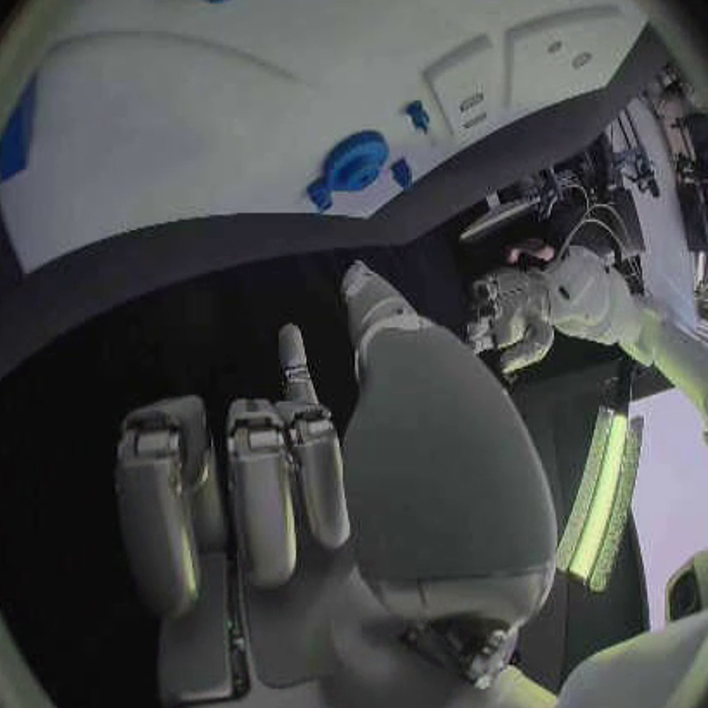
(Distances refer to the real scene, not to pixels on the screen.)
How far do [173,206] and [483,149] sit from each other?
1.231 ft

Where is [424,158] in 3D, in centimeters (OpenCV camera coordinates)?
(8.5, -19.1, 24.1)

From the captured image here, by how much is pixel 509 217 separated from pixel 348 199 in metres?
1.557

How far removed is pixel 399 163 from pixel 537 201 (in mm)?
1535

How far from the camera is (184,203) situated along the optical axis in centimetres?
12.6

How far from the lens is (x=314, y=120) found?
0.126m

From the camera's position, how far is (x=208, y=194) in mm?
135

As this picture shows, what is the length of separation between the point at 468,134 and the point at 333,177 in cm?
16.0

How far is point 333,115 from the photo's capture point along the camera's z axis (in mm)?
129

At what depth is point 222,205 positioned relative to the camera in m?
0.155

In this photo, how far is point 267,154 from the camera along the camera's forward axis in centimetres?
13.5

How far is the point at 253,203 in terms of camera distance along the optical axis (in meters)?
0.178

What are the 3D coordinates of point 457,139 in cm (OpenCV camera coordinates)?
(11.8, -20.0, 21.4)

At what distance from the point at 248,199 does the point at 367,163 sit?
0.339 ft

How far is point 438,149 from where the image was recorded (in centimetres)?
23.1

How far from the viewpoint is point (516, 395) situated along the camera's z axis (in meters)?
2.317

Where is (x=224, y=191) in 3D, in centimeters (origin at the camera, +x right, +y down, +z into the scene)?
(-9.5, -9.8, 14.3)
